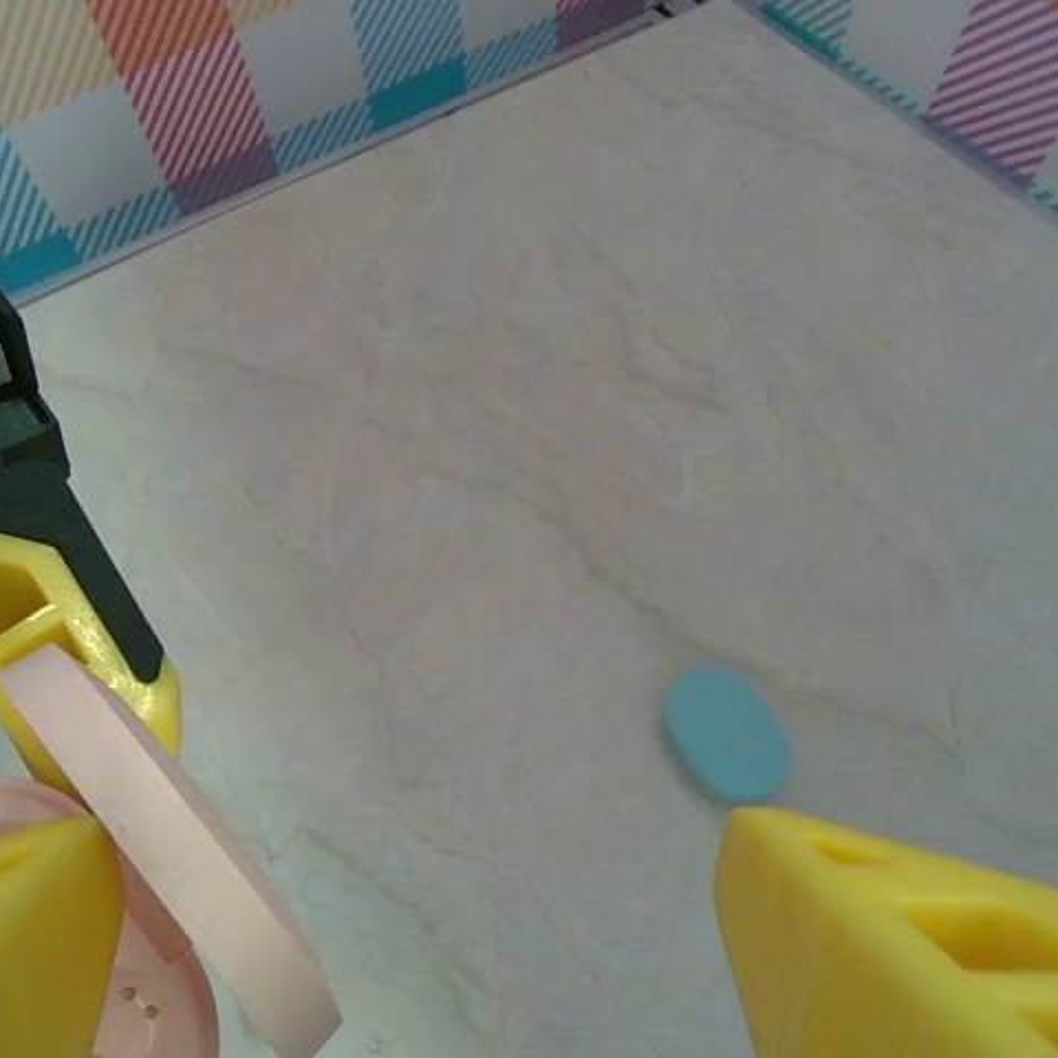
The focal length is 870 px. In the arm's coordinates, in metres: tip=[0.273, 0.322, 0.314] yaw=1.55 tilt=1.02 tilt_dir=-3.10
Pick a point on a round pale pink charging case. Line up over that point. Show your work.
Round pale pink charging case: pixel (162, 1015)
Where the gripper would land: (494, 1009)
Offset right in the image ~ -0.035 m
Offset up in the image ~ -0.014 m
Image right, in the arm's axes = (cos(yaw), sin(yaw)) = (cos(1.55), sin(1.55)) = (0.021, 1.000)
Image up, in the arm's axes = (-sin(yaw), cos(yaw)) = (-1.000, 0.021)
Move = offset right * image right + offset up * image up = -0.035 * (0.021, 1.000) + (-0.014) * (-1.000, 0.021) = (0.013, -0.035) m
Goal = tip + move = (0.273, 0.322) + (0.013, -0.035) = (0.286, 0.287) m
Distance to move = sqrt(0.013**2 + (-0.035)**2) = 0.037 m
Lined up to begin with (within 0.02 m)? 0.037 >= 0.02, so no
